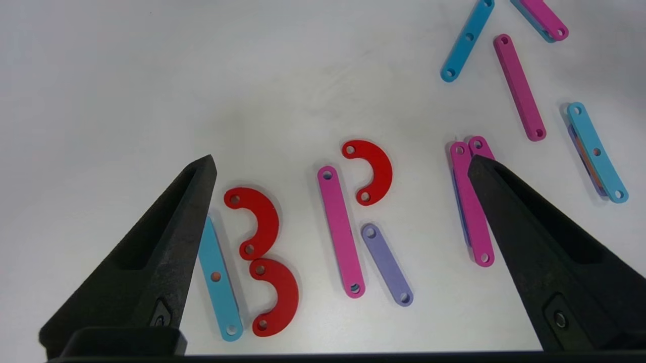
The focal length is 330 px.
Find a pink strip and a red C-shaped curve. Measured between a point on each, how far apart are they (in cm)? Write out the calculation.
Pink strip: at (328, 177), depth ≈ 33.2 cm
Red C-shaped curve: at (248, 198), depth ≈ 31.9 cm
Gap across the image ≈ 8.2 cm
Depth gap = 33.2 - 31.9 = 1.3 cm
Total distance = sqrt(gap across the image^2 + depth gap^2) = sqrt(8.2^2 + 1.3^2) = 8.3 cm
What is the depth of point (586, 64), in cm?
38.1
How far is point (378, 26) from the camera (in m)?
0.366
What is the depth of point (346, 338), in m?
0.314
